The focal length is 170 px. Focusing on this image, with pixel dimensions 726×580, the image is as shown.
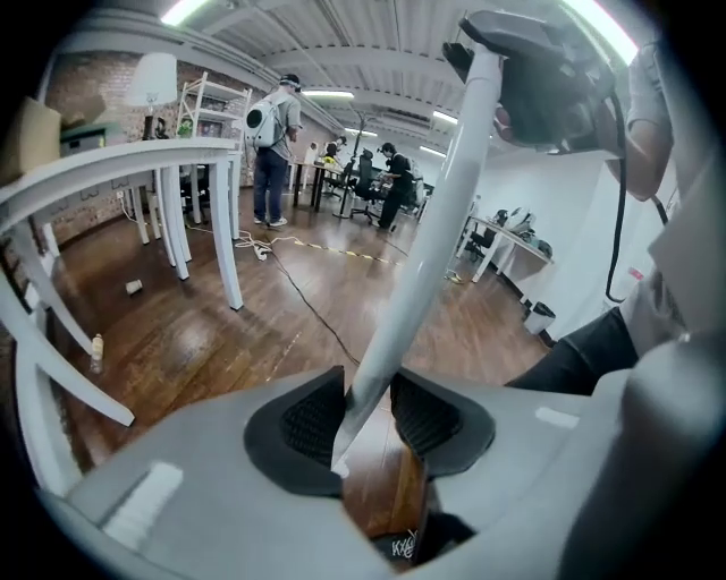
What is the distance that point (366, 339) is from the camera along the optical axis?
89.4cm

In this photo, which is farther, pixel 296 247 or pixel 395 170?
pixel 395 170

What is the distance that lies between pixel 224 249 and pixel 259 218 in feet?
4.787

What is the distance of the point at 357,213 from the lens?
3213mm

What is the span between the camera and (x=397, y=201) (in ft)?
8.610

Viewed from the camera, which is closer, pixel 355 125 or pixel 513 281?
pixel 513 281

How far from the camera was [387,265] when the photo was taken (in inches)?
67.12

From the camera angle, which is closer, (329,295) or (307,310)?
(307,310)

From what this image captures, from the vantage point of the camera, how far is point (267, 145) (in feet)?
4.074

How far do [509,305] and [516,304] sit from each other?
0.264 metres

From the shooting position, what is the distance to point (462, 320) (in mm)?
1262

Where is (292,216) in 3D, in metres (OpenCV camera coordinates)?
(-1.023, -0.962, 2.252)

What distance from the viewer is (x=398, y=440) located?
520mm

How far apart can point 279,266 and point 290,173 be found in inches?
173.22

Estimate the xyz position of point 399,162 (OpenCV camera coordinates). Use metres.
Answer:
(0.540, -1.829, 2.229)

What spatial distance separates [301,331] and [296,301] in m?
0.222

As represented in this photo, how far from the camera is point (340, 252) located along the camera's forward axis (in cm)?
169.1

